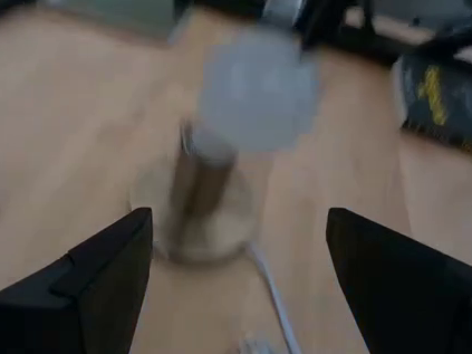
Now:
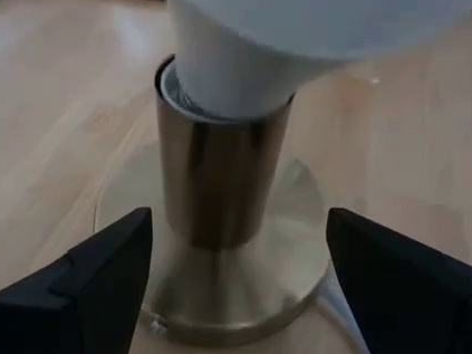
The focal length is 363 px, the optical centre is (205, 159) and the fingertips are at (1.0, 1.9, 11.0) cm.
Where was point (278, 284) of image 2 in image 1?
[223, 241]
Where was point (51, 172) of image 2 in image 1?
[88, 162]
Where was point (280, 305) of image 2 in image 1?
[227, 252]
